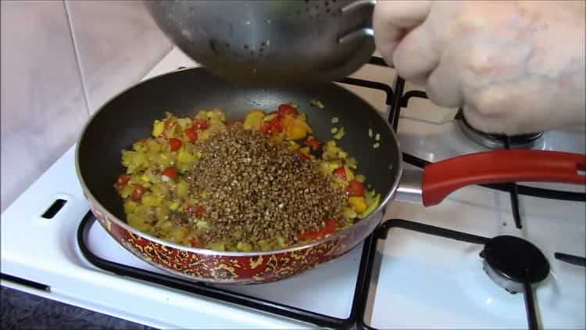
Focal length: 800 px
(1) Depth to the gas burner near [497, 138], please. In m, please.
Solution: It's about 0.766 m away.
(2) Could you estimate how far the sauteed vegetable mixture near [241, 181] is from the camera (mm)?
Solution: Depth: 681 mm.
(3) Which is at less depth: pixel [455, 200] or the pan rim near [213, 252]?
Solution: the pan rim near [213, 252]
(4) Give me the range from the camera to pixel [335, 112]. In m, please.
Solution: 0.792 m, roughly.
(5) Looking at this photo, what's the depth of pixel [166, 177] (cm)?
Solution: Approximately 72.6 cm.
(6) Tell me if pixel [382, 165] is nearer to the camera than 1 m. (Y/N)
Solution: Y
